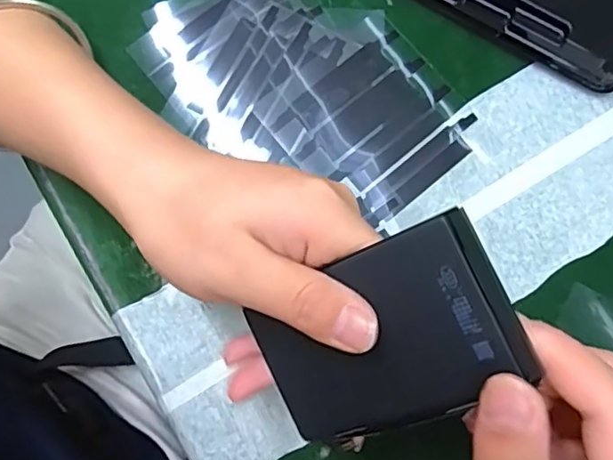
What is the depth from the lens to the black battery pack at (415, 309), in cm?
18.5
